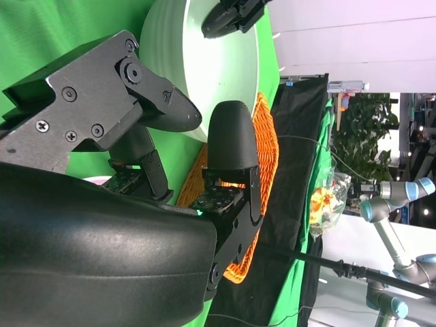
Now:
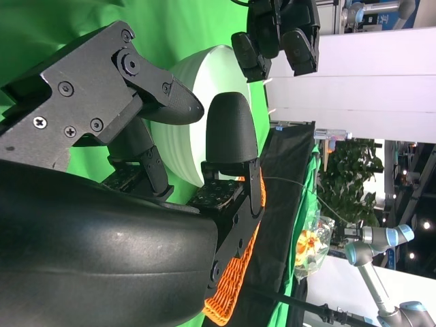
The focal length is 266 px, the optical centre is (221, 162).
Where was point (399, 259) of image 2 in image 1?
[412, 216]
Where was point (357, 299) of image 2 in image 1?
[373, 254]
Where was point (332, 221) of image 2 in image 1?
[348, 177]
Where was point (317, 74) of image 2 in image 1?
[328, 25]
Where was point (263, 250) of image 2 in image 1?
[277, 209]
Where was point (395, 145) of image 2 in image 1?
[411, 100]
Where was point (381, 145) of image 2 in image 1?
[397, 100]
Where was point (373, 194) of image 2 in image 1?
[388, 152]
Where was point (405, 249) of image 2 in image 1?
[418, 206]
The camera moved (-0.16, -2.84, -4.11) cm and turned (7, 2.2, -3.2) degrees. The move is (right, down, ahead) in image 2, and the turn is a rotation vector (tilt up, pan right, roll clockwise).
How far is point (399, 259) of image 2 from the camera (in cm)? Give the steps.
In image 1: (412, 216)
Lens distortion: small
Corrected for the turn = (412, 216) rotated by (-7, -2.2, 3.2) degrees = (399, 259)
Disparity in x = 399 - 399 = 0 px, too small to triangulate
Depth ≈ 494.5 cm
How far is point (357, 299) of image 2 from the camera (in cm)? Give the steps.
In image 1: (373, 254)
Lens distortion: small
Corrected for the turn = (373, 254) rotated by (-7, -2.2, 3.2) degrees = (361, 298)
Disparity in x = 361 - 357 = 4 px, too small to triangulate
Depth ≈ 169.6 cm
